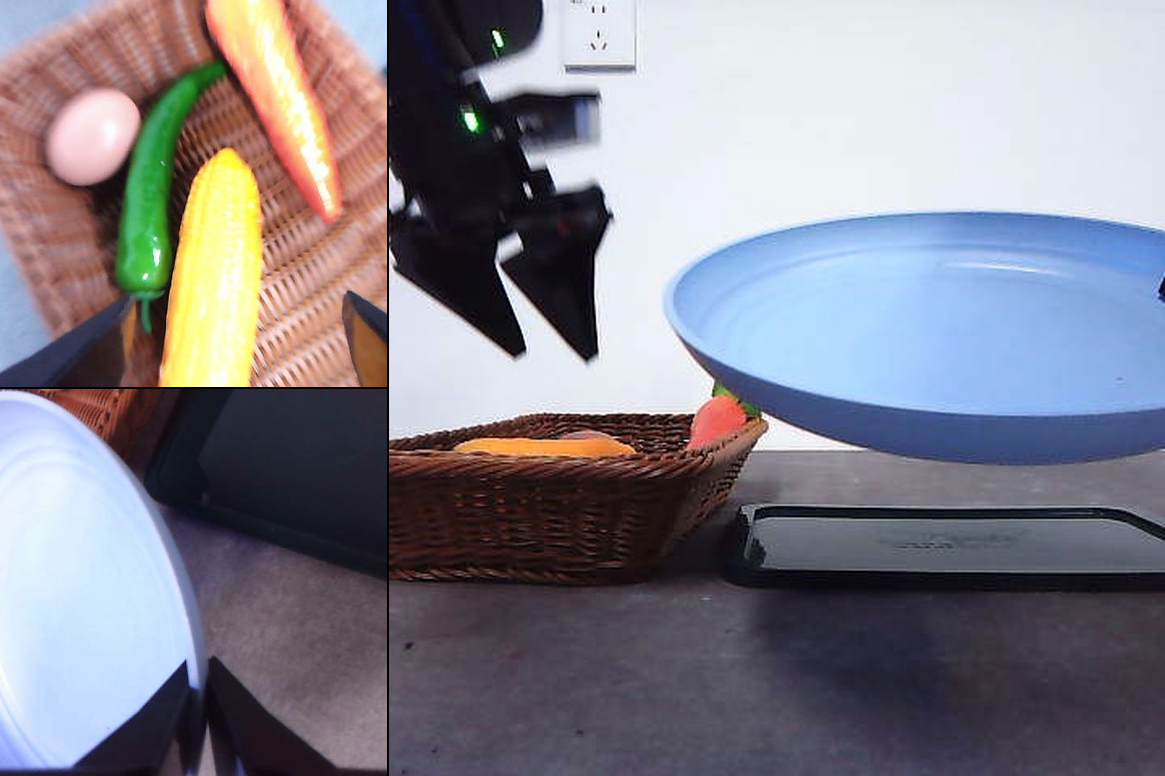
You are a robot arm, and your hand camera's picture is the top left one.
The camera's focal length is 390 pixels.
The red carrot at x=278, y=87 — how far ahead of the fingertips along the approach axis? around 0.116m
The corn at x=212, y=296 — how far ahead of the fingertips along the approach axis? around 0.053m
The green pepper at x=151, y=200 — how far ahead of the fingertips along the approach axis? around 0.098m
How far do the fingertips need to slide left or right to match up with the green pepper at x=151, y=200? 0.049m left
